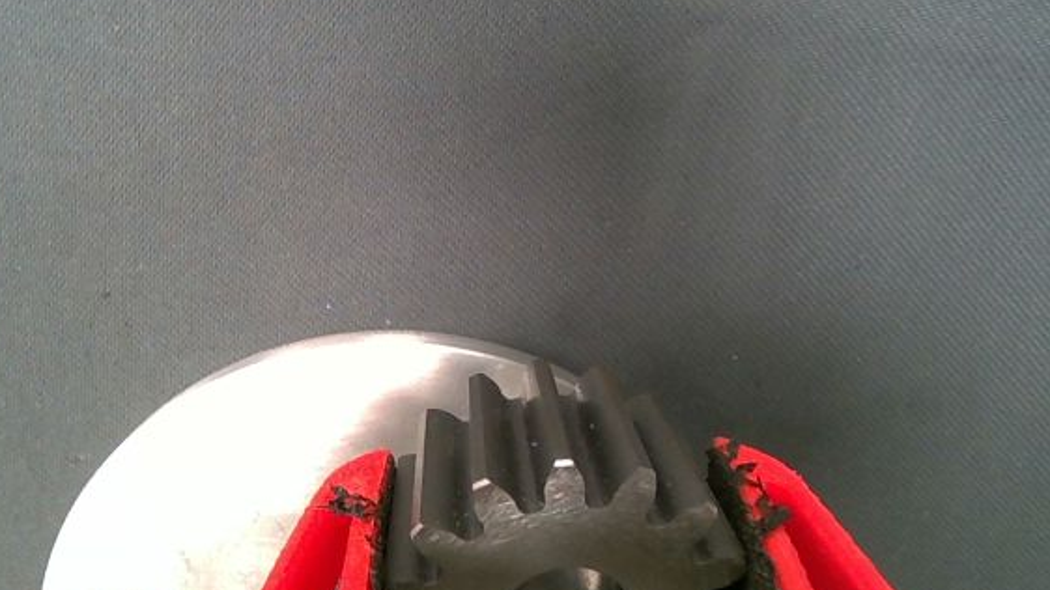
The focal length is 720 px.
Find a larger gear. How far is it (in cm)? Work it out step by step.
Pixel: (565, 546)
Endpoints: (389, 549), (740, 549)
Apparent size = 740 - 389 = 351 px
Physical size ~ 3.9 cm
Distance from the camera = focal length * physical size / apparent size = 720 * 3.9 / 351 = 8.0 cm
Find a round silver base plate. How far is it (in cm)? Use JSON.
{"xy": [178, 527], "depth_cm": 13.7}
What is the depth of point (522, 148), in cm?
13.0
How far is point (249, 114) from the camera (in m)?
0.126
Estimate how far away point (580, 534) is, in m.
0.076
